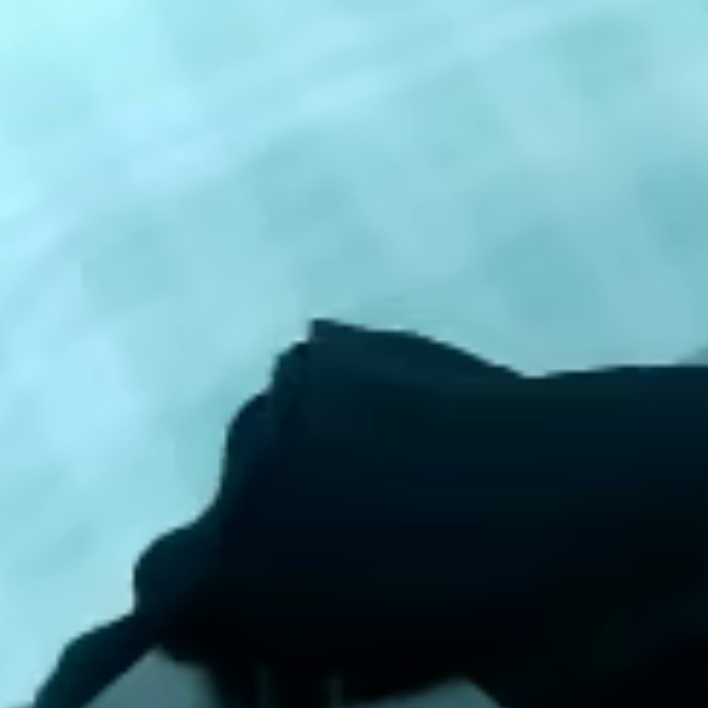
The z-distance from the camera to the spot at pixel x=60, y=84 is 56.0 centimeters.
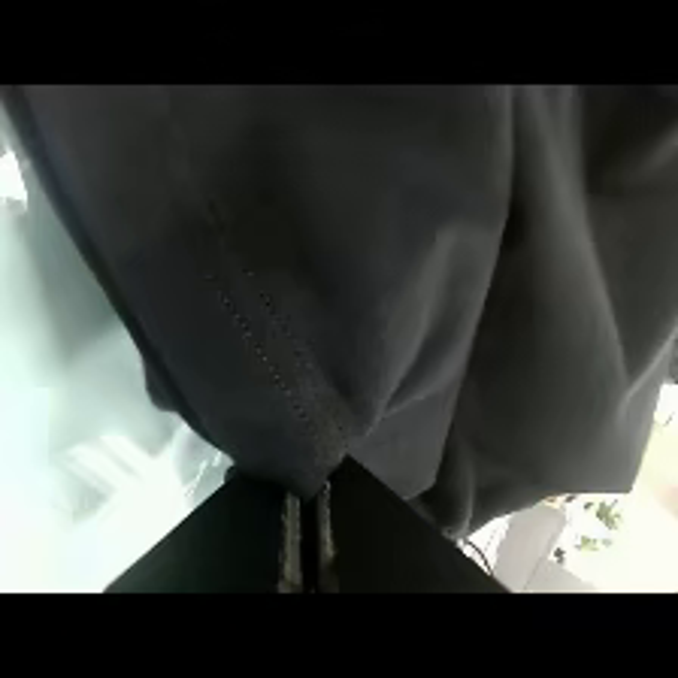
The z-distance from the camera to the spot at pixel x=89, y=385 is 14.8 centimeters.
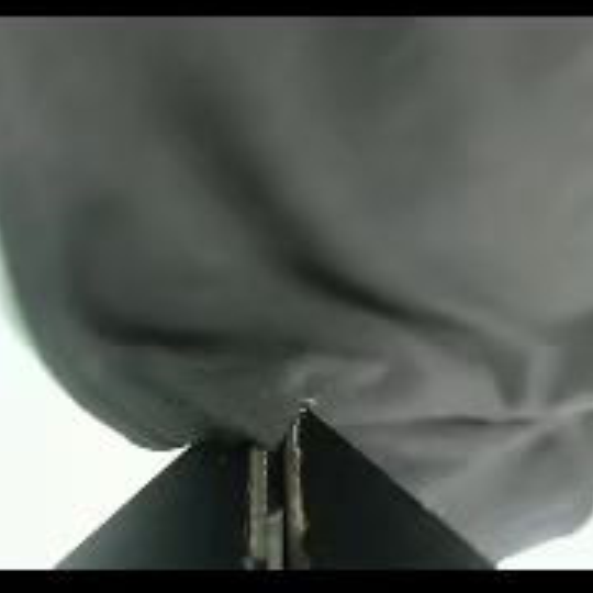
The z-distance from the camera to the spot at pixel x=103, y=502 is 19.0 centimeters.
